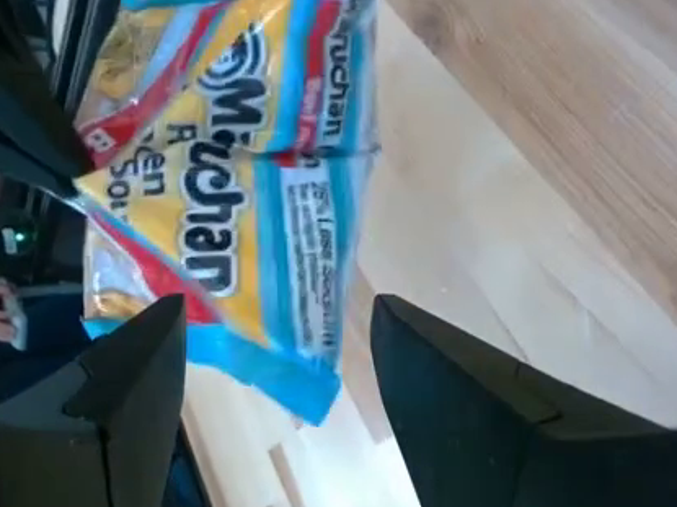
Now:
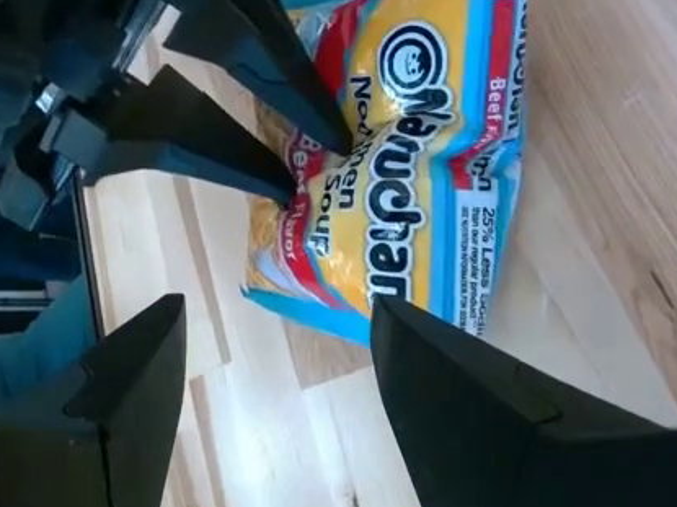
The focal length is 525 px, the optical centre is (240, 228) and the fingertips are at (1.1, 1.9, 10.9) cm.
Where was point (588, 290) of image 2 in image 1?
[625, 302]
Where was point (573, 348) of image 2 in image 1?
[626, 361]
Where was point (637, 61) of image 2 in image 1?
[610, 75]
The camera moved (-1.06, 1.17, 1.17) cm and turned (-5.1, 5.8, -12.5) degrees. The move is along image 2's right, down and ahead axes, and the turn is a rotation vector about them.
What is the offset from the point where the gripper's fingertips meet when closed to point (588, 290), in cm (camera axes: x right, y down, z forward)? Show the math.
Match in image 1: (625, 302)
Lens distortion: small
Corrected for the turn = (625, 302) rotated by (5.1, -5.8, 12.5) degrees = (527, 322)
Parallax in x = 527 - 588 = -61 px
Pixels from centre = 527 - 240 = 287 px
Depth = (focal length * move right - pixels from centre * move ahead) / parallax = (525 * (-1.06) - 287 * 1.17) / (-61) = (-556.5 - 335.79) / (-61) = -892.29 / (-61) = 14.6 cm
Right of the camera = (x - centre x) * depth / focal length = (588 - 240) * 14.6 / 525 = 9.7 cm
Down from the camera = (y - centre y) * depth / focal length = (290 - 228) * 14.6 / 525 = 1.7 cm
Offset = (right, down, depth) - fingertips = (9.7, 1.7, 14.6) - (1.1, 1.9, 10.9) = (8.6, -0.2, 3.7) cm
Between the fingers? no
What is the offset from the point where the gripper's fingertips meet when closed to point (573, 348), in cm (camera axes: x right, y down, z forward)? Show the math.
Match in image 1: (626, 361)
Lens distortion: small
Corrected for the turn = (626, 361) rotated by (5.1, -5.8, 12.5) degrees = (513, 374)
Parallax in x = 513 - 573 = -60 px
Pixels from centre = 513 - 240 = 273 px
Depth = (focal length * move right - pixels from centre * move ahead) / parallax = (525 * (-1.06) - 273 * 1.17) / (-60) = (-556.5 - 319.41) / (-60) = -875.91 / (-60) = 14.6 cm
Right of the camera ~ 9.4 cm
Down from the camera ~ 3.4 cm
Offset = (right, down, depth) - fingertips = (9.4, 3.4, 14.6) - (1.1, 1.9, 10.9) = (8.3, 1.5, 3.7) cm
Between the fingers? no
